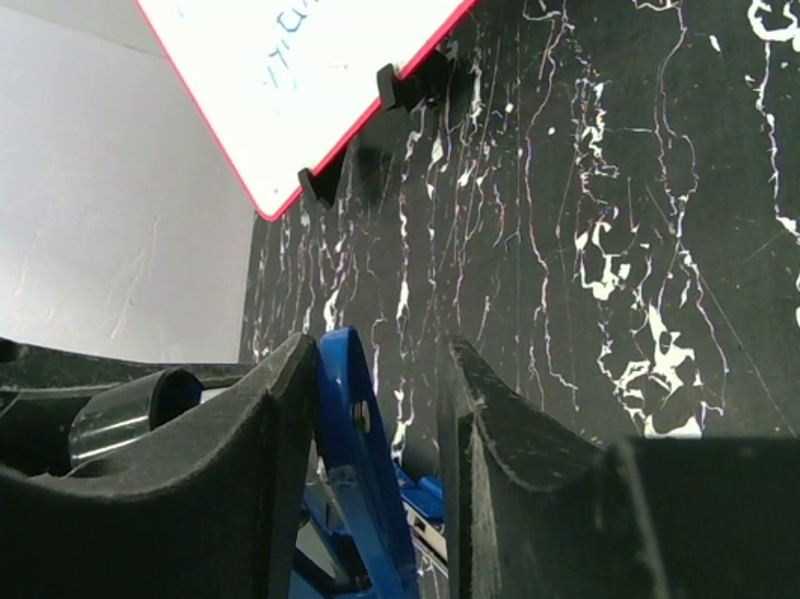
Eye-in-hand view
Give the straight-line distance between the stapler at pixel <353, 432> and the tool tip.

From the fingertips, the distance to the stapler at pixel <353, 432> comes to 1.9 cm.

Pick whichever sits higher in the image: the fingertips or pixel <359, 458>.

The fingertips are higher in the image.

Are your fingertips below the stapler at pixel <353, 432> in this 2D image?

No.

